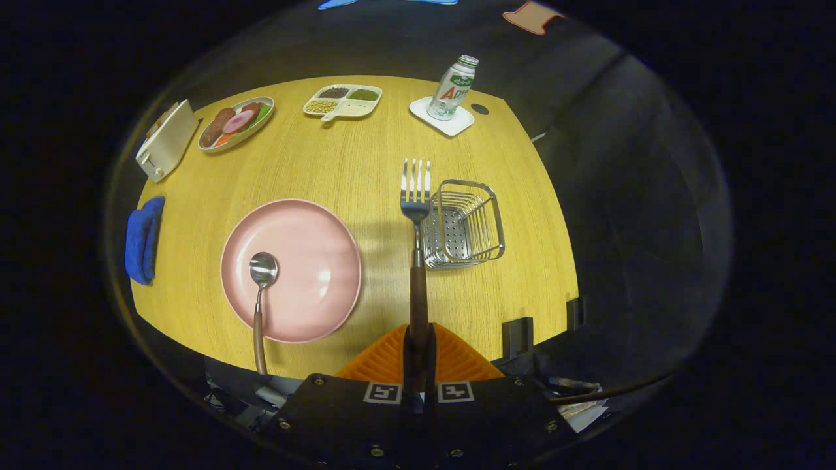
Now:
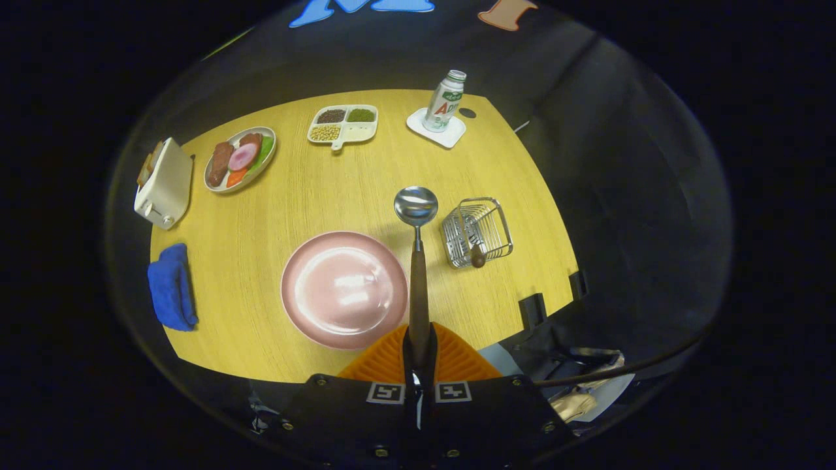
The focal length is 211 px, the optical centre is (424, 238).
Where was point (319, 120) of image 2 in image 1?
[320, 95]
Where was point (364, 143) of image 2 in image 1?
[358, 119]
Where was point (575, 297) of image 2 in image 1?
[569, 327]
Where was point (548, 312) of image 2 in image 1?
[536, 340]
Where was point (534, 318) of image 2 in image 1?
[517, 345]
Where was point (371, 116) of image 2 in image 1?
[373, 96]
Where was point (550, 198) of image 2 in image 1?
[558, 208]
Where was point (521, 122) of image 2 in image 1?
[539, 132]
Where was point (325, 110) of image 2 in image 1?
[330, 87]
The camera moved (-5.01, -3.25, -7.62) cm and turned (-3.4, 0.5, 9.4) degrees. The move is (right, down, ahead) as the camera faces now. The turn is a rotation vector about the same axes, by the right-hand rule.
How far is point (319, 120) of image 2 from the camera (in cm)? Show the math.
Same point in image 1: (320, 95)
Lens distortion: too large to triangulate
Estimated depth ≈ 38.8 cm
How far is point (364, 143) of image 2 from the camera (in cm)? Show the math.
Same point in image 1: (358, 119)
Lens distortion: too large to triangulate
Estimated depth ≈ 42.0 cm
